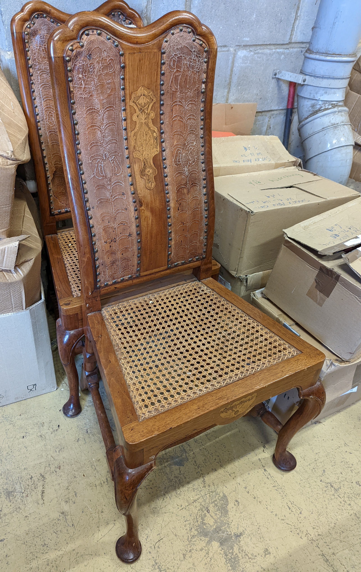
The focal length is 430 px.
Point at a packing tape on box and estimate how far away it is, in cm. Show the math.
Pixel: (323, 285)
Opposite edges: (314, 301), (331, 268)
Size in pixels = √((331 − 314)² + (301 − 268)²) = 37 px
True size ≈ 10.1 cm
Depth = focal length × true size ÷ size in pixels = 430 × 10.1 ÷ 37 = 117.4 cm
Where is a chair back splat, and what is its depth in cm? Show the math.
Pixel: (137, 146)
Opposite edges: (130, 30), (142, 279)
Size in pixels = √((142 − 130)² + (279 − 30)²) = 249 px
True size ≈ 58.6 cm
Depth = focal length × true size ÷ size in pixels = 430 × 58.6 ÷ 249 = 101.2 cm
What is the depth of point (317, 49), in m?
1.73
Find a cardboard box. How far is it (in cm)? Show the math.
Pixel: (249, 154)
Opposite edges: (213, 155), (298, 159)
Size in pixels = √((298 − 213)² + (159 − 155)²) = 85 px
True size ≈ 32.2 cm
Depth = focal length × true size ÷ size in pixels = 430 × 32.2 ÷ 85 = 162.9 cm
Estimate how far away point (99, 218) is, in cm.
102.4
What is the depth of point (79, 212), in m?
0.99
